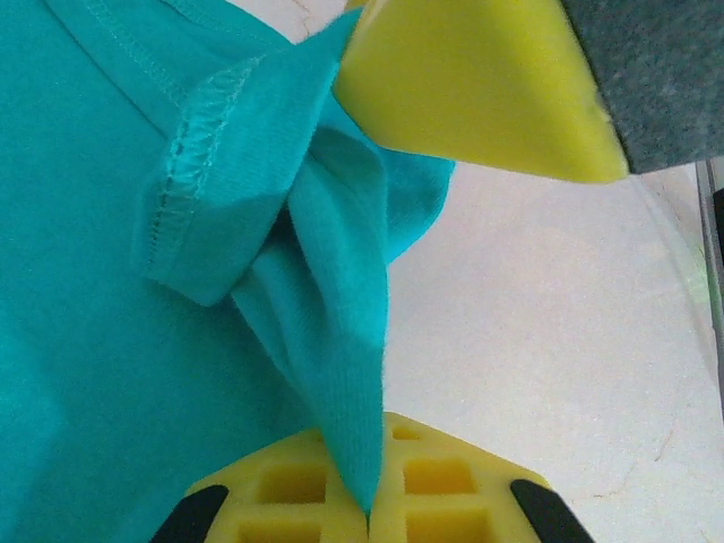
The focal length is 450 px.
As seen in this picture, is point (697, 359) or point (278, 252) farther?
point (697, 359)

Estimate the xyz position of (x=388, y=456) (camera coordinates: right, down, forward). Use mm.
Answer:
(4, 30, 72)

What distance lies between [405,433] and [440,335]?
8.5cm

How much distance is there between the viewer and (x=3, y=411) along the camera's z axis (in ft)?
0.33

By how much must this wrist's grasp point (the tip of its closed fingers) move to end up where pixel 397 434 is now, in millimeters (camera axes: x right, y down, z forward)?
(5, -4, -11)

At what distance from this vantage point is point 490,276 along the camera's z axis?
0.19m

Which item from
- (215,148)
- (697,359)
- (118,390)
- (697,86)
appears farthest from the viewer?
(697,359)

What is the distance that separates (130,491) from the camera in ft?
0.34

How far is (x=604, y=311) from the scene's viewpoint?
21.3cm

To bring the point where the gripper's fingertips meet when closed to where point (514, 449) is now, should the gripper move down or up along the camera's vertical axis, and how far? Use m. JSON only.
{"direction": "down", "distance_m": 0.029}

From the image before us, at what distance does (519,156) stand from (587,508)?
0.16 m

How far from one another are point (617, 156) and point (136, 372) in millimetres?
116

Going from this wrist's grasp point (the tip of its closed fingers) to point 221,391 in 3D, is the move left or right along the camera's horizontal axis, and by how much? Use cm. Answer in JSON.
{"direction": "left", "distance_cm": 4.0}

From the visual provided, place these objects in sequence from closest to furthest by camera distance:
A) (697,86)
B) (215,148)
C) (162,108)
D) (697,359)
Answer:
1. (697,86)
2. (215,148)
3. (162,108)
4. (697,359)

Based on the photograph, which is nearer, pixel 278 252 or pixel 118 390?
pixel 278 252

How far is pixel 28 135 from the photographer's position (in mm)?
128

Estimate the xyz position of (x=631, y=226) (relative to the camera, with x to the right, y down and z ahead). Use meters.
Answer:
(0.157, -0.026, 0.257)

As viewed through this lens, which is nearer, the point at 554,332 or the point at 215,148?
the point at 215,148

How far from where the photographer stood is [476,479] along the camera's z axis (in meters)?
0.07

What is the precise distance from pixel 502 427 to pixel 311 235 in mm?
125

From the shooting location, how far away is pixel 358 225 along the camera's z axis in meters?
0.07

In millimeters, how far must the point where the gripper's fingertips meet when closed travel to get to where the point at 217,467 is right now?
46

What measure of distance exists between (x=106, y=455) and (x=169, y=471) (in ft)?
0.05

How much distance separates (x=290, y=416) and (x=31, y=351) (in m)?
0.07

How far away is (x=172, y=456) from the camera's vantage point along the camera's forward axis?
0.11 meters

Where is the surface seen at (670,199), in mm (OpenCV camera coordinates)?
(205, -47, 293)

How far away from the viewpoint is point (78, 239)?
0.12 metres
